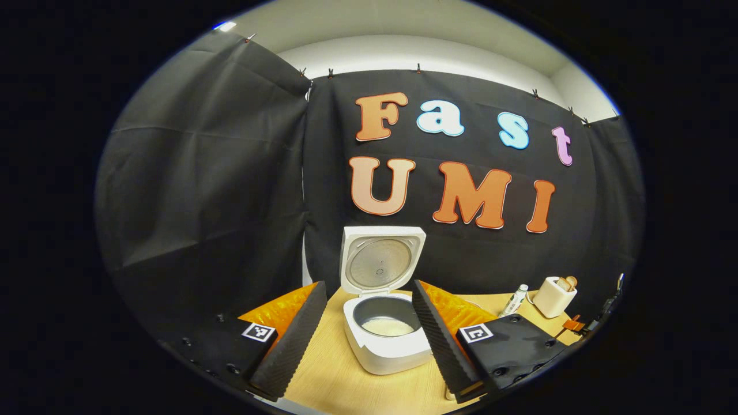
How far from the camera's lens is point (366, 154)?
2.895 feet

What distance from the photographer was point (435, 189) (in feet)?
2.65

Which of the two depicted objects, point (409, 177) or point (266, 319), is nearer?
point (266, 319)

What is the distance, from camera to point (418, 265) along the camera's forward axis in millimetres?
866

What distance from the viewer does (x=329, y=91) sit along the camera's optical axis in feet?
2.92

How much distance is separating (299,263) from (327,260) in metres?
0.17

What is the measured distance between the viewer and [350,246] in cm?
44.6

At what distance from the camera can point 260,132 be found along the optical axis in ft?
2.11

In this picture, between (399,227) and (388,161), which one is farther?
(388,161)

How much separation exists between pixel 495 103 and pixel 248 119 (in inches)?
47.93

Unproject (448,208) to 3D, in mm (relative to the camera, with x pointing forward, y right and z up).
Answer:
(796, 360, 4)

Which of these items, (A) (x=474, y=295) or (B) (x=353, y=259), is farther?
(A) (x=474, y=295)

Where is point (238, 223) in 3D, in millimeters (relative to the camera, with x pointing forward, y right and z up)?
(587, -521, -61)

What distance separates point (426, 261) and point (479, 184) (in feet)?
1.63

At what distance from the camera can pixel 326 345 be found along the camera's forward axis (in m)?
0.42

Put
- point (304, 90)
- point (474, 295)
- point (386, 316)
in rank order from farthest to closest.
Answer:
point (304, 90), point (474, 295), point (386, 316)

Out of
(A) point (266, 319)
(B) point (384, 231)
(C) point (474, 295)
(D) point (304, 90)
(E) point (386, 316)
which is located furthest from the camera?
(D) point (304, 90)

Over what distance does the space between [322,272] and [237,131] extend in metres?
0.98

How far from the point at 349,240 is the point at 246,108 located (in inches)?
29.36

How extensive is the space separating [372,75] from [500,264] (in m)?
1.39

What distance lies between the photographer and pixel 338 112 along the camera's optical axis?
0.90 m

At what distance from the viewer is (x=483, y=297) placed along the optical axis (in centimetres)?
68.1

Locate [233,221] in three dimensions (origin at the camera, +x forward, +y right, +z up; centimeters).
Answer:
(56.2, -52.8, -5.2)
